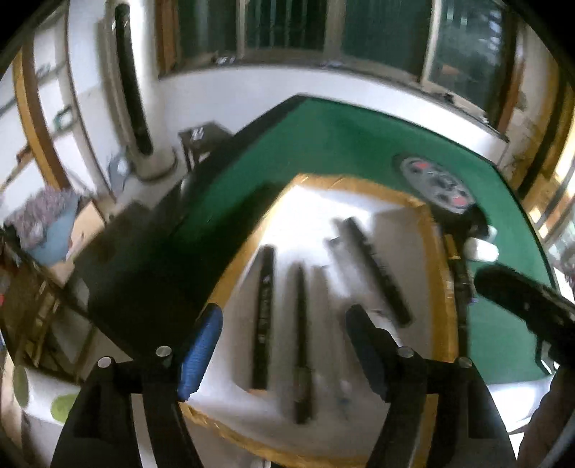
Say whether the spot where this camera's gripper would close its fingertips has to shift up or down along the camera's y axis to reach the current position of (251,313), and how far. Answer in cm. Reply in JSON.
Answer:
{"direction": "down", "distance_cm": 2.3}

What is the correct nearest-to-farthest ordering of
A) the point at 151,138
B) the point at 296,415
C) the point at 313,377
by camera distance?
1. the point at 296,415
2. the point at 313,377
3. the point at 151,138

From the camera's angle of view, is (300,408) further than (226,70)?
No

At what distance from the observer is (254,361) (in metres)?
0.152

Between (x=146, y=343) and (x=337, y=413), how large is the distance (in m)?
0.183

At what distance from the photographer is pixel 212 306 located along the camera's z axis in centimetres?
10.5

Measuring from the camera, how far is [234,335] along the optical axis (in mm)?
175

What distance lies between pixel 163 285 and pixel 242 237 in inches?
4.20

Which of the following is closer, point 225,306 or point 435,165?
point 225,306

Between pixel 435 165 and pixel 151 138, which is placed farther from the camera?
pixel 151 138

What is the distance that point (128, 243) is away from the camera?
240mm

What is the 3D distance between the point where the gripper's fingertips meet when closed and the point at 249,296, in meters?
0.077

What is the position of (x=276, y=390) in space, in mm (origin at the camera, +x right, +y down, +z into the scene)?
(-6, 111, 147)

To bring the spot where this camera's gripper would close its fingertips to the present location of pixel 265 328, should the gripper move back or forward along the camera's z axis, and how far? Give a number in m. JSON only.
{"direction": "forward", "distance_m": 0.038}

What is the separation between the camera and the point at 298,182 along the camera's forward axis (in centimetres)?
28.9

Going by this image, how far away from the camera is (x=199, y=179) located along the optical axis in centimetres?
33.2

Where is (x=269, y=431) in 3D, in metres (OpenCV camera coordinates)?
(-0.011, 0.137, 0.122)

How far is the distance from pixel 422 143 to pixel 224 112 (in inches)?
56.24

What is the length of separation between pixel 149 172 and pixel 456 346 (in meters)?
2.016

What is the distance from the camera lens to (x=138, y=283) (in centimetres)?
20.7

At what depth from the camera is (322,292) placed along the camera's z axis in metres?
0.209

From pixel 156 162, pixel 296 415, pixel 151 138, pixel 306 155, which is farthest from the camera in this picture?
pixel 156 162

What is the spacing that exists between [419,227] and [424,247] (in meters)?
0.036

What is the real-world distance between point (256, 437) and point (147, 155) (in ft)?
6.194

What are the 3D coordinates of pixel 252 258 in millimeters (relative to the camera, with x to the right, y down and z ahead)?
(-31, 11, 219)

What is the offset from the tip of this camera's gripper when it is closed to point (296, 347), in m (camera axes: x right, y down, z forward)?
(0.011, 0.049, 0.041)

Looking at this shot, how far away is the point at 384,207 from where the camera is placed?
0.277 meters
